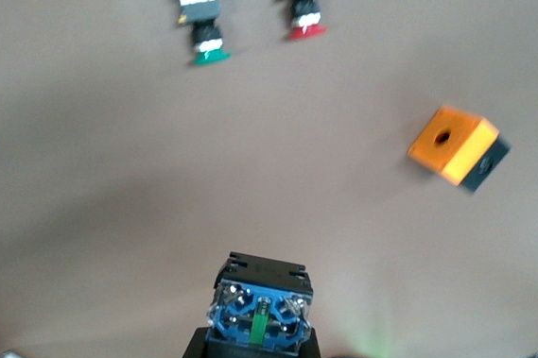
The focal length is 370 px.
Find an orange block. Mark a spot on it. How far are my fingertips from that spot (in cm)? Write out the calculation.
Where the fingertips would meet: at (255, 346), depth ≈ 16.4 cm
Orange block: at (453, 146), depth ≈ 42.9 cm
Forward = object depth − fingertip depth = 42.9 − 16.4 = 26.5 cm
Right of the fingertips ≈ 21.6 cm
Down from the fingertips ≈ -13.8 cm
Total distance = √(forward² + right² + down²) = √(26.5² + 21.6² + (-13.8)²) = 36.9 cm
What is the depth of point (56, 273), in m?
0.444
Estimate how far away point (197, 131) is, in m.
0.409
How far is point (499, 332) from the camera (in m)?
0.752
